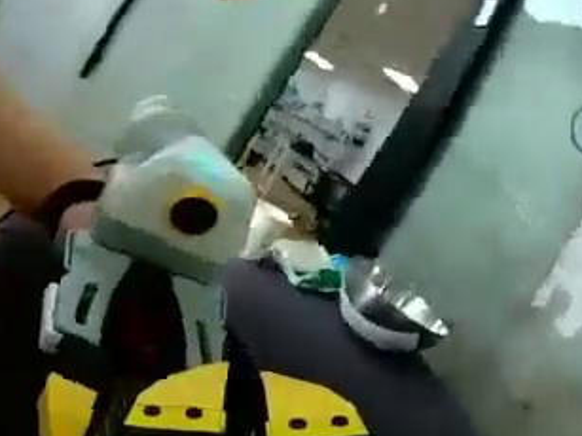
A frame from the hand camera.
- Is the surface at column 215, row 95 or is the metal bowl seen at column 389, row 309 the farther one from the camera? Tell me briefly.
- Farther: the surface at column 215, row 95
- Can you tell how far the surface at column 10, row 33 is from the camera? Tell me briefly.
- The camera is 117.2 cm from the surface at column 10, row 33.
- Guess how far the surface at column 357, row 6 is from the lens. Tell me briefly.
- I'd estimate 145.0 cm.
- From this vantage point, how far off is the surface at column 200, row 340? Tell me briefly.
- 19.4 cm or so.
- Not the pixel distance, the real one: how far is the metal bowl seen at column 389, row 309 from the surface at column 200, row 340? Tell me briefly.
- It comes to 38.6 cm.
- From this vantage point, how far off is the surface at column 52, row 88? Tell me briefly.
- I'd say 132.6 cm.
